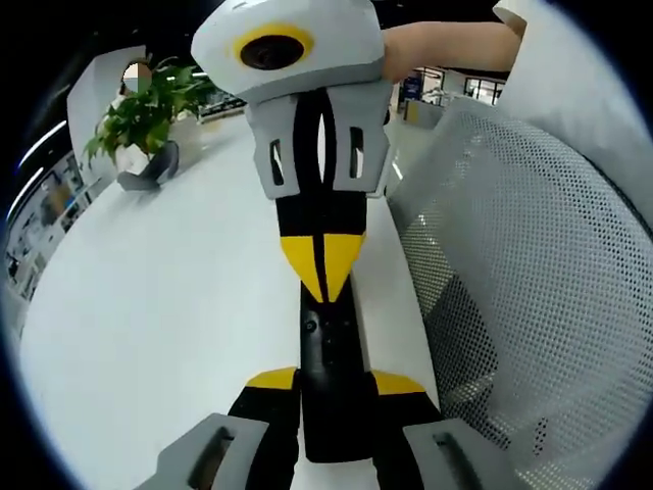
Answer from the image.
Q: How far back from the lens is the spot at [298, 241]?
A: 11.5 cm or so.
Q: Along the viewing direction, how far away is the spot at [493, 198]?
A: About 14.4 cm from the camera.
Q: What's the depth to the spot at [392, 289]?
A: It's about 17.1 cm away.
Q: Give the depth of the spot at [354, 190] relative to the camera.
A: Approximately 10.0 cm.
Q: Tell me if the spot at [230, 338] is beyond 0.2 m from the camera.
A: No
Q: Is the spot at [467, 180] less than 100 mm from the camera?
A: No
